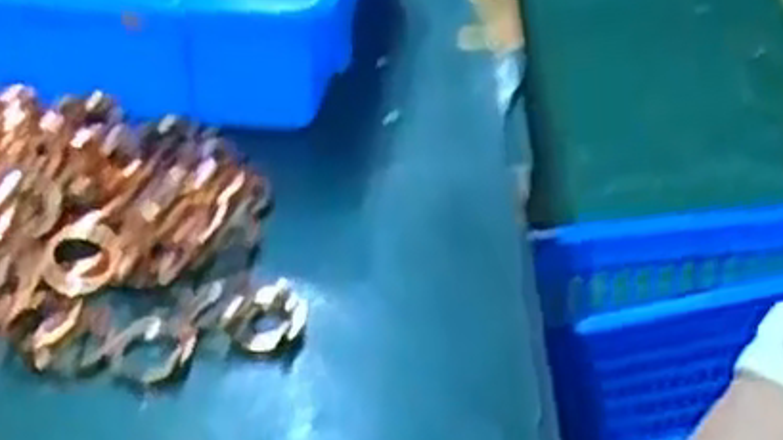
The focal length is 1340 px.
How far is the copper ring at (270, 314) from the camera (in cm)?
47.1
